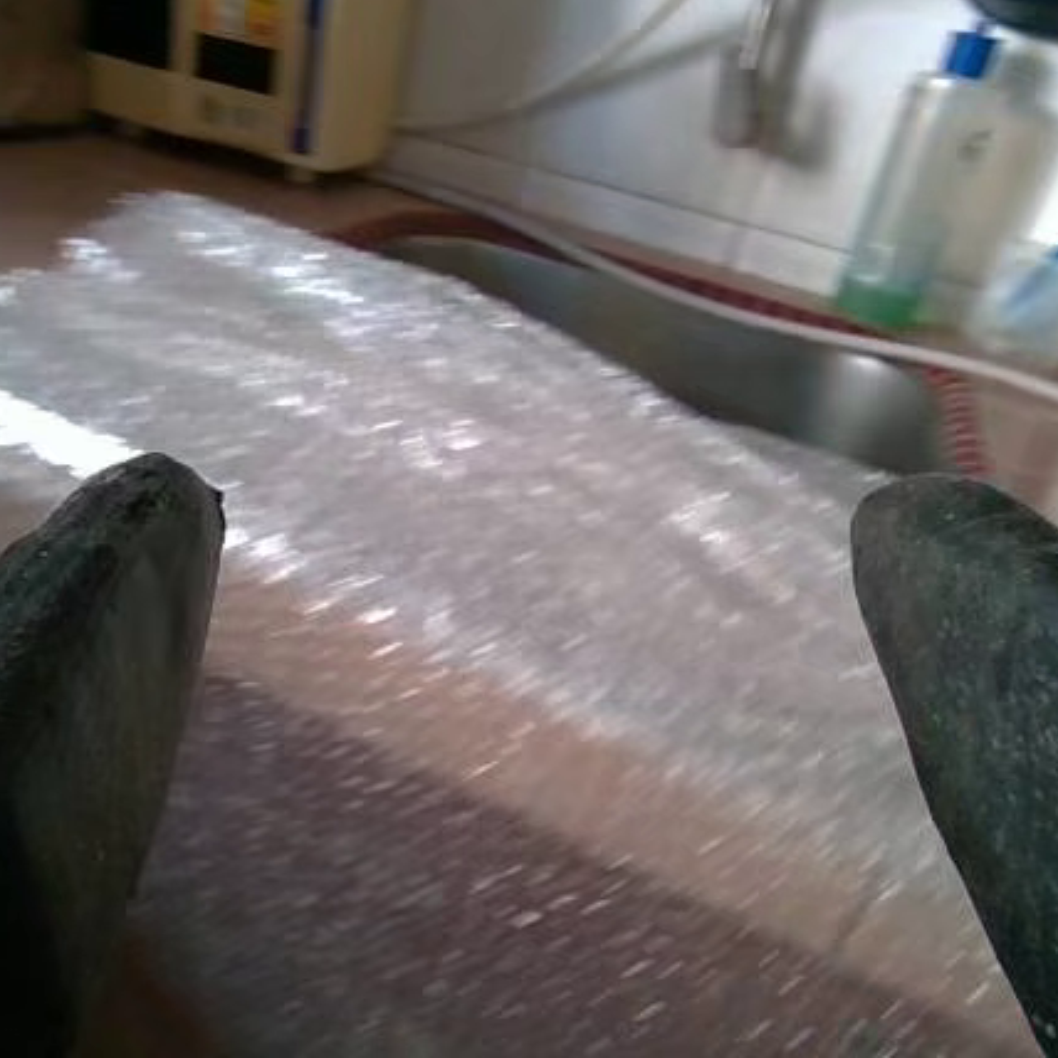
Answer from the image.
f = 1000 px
Does the bottle near [945, 129] stretch wider than 0.1 m? (Y/N)
N.
The bottle near [945, 129] is how far from the camera?
0.66 m.
